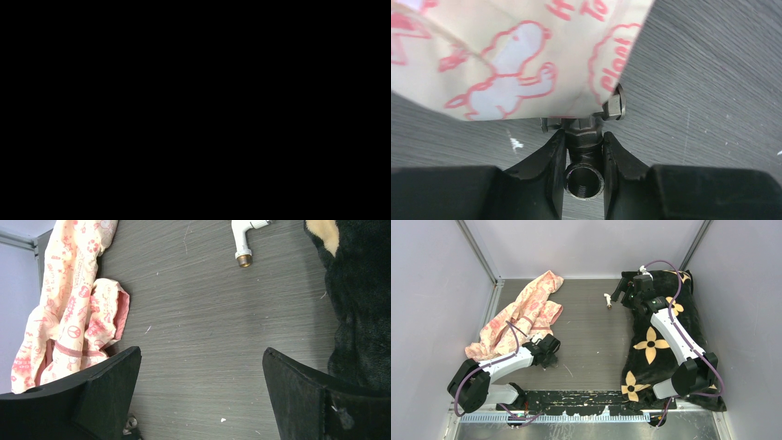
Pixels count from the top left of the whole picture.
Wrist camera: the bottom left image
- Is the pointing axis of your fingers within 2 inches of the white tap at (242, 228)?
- no
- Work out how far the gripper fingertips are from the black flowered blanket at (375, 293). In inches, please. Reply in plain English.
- From the fingertips, the distance to the black flowered blanket at (375, 293) comes to 6.2 inches.
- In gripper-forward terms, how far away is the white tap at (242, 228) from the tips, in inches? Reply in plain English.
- Projected onto the approach axis, the distance from the fingertips to the white tap at (242, 228) comes to 10.2 inches.
